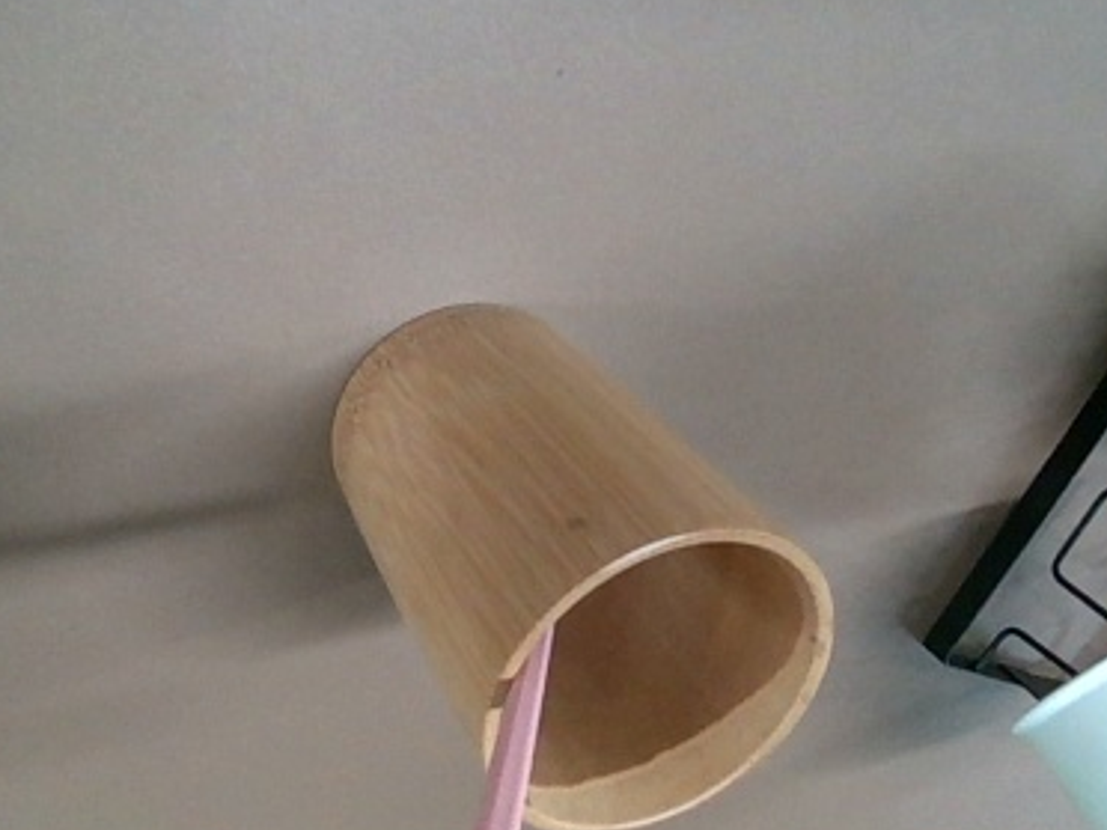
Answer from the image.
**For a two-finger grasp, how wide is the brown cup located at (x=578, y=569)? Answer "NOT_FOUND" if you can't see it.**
2.9 inches.

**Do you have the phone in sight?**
No.

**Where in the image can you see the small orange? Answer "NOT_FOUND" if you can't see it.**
NOT_FOUND

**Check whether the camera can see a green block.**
No.

